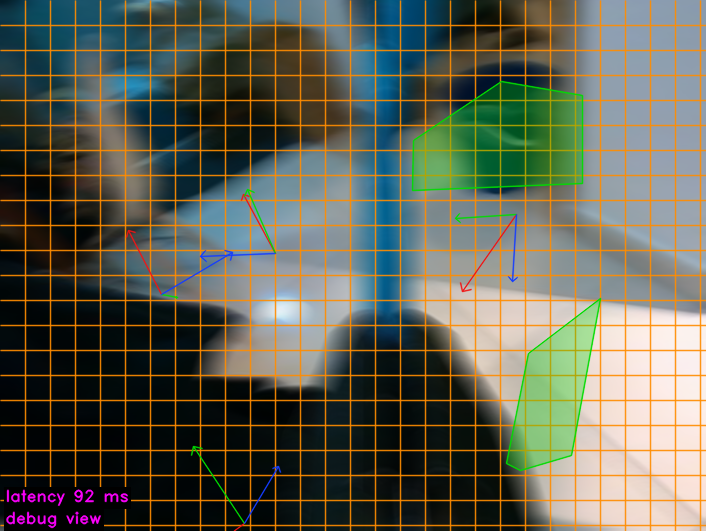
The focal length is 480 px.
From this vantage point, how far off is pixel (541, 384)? 92.8 cm
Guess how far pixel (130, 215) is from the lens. 101.6 cm
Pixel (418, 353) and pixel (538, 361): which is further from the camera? pixel (538, 361)
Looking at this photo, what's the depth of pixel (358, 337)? 8.8 cm
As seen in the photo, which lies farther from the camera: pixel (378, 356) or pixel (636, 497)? pixel (636, 497)
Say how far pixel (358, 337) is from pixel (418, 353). 1.2 cm
